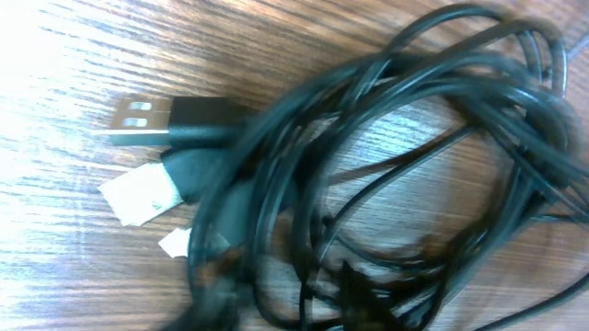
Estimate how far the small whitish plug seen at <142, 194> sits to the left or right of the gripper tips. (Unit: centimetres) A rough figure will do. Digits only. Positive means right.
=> -4
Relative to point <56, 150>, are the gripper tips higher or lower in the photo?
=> lower
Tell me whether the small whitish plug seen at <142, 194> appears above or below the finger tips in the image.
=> above
